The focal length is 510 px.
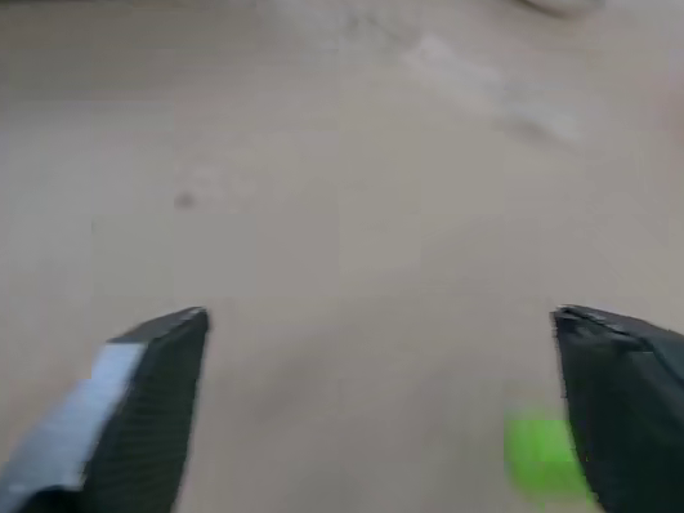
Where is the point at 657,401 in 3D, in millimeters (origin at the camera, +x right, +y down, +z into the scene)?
(42, 19, 67)

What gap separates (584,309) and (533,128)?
0.266 m

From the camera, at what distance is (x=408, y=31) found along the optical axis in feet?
1.286

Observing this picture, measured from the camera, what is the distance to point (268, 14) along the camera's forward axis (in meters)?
0.369

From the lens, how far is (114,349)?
73 mm

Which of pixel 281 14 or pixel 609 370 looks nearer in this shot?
pixel 609 370

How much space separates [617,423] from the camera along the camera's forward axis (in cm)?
7.6

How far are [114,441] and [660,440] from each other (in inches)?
2.76

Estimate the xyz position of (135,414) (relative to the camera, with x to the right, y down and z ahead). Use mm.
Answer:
(-27, 21, 66)

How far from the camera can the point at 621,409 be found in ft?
0.245

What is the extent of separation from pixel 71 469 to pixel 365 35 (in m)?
0.372

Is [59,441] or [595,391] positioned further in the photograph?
[595,391]

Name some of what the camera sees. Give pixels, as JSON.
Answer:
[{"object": "green marker", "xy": [542, 455]}]

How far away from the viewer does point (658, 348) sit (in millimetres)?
72

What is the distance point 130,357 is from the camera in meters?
0.071

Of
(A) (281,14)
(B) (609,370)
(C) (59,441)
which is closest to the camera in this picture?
(C) (59,441)

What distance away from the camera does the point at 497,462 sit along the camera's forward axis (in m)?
0.140

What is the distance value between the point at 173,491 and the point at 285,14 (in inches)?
14.41
